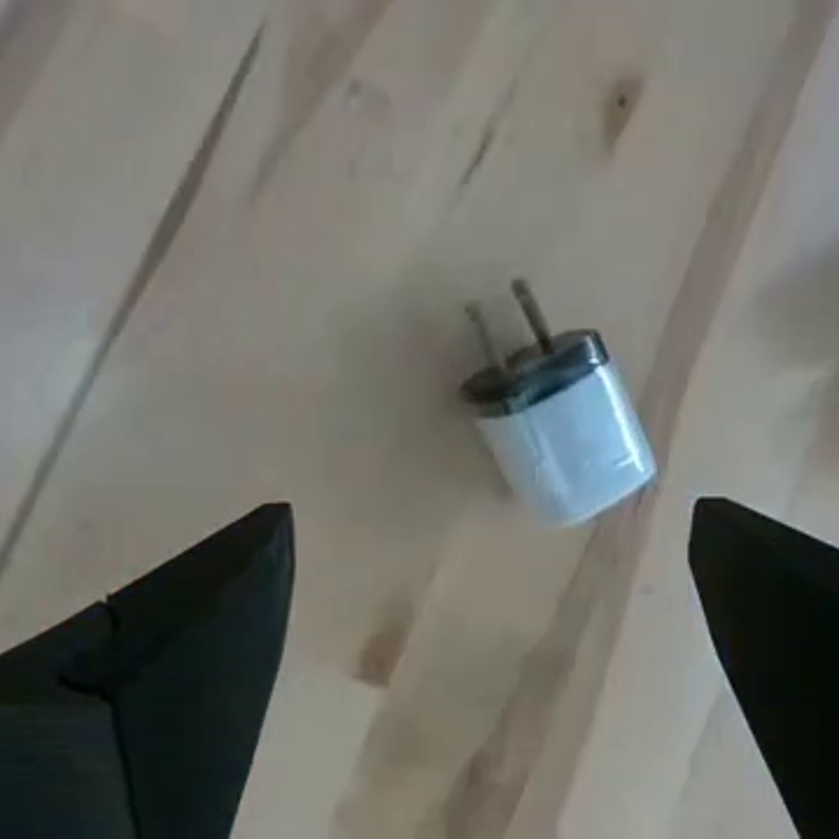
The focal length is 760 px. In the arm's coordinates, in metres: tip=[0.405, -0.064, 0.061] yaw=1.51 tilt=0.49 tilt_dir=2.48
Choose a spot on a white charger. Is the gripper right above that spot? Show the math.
White charger: at (546, 395)
Going straight down, the gripper lands at: (400, 504)
Offset right in the picture ≈ 0.024 m
Offset up in the picture ≈ 0.024 m
Picture right, in the arm's axes = (cos(yaw), sin(yaw)) = (cos(1.51), sin(1.51)) = (0.061, 0.998)
Picture up, in the arm's axes = (-sin(yaw), cos(yaw)) = (-0.998, 0.061)
Move = offset right × picture right + offset up × picture up = 0.024 × (0.061, 0.998) + 0.024 × (-0.998, 0.061) = (-0.022, 0.025) m
New position = tip + move = (0.405, -0.064) + (-0.022, 0.025) = (0.383, -0.039) m
Distance to move = √((-0.022)² + 0.025²) = 0.033 m
Lined up (within 0.02 m)? 0.033 ≥ 0.02, so no
